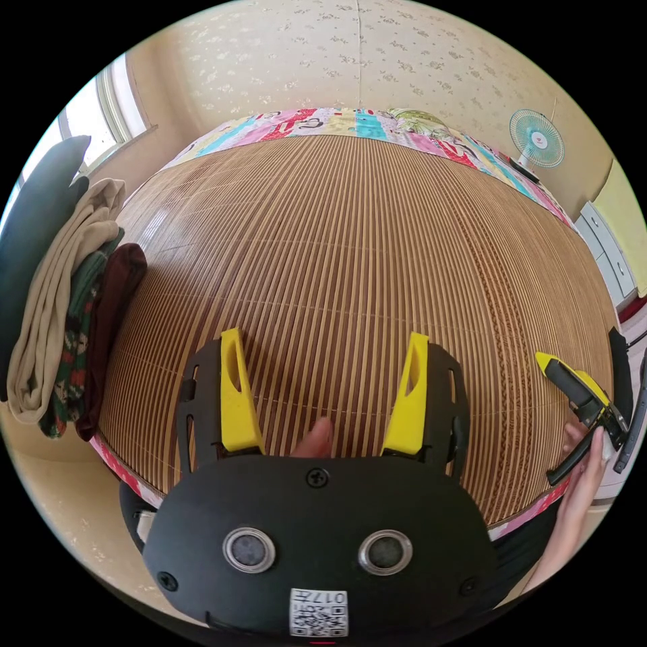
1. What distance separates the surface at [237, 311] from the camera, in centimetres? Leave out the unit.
19.1
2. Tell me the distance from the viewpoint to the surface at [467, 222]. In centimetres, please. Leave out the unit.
25.9
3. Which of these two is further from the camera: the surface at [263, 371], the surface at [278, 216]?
surface at [278, 216]
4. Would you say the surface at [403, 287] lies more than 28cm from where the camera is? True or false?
false
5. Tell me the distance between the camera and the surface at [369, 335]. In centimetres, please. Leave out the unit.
18.0
